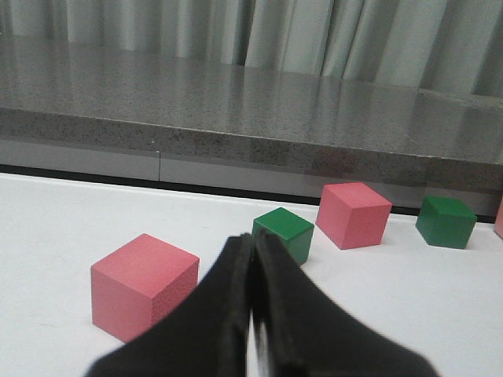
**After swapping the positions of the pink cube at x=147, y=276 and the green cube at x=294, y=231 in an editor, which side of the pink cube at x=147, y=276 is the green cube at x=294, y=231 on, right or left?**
Left.

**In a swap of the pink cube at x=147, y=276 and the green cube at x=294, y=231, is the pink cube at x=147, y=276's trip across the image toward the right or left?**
Right.

